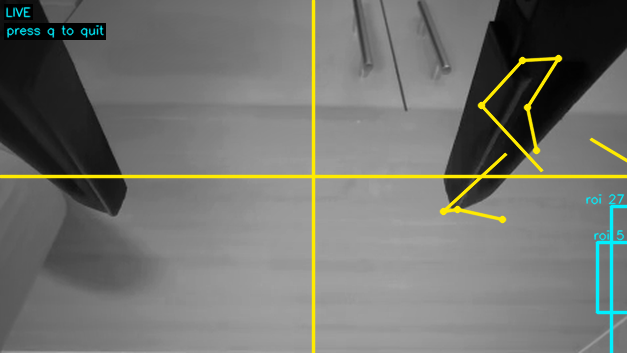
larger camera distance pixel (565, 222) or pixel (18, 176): pixel (565, 222)
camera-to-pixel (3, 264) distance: 37.7 cm
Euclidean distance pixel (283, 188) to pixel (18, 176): 25.3 cm
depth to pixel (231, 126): 39.2 cm
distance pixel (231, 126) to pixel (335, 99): 9.7 cm
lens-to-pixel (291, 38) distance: 49.7 cm
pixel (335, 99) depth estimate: 39.6 cm
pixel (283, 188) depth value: 45.8 cm
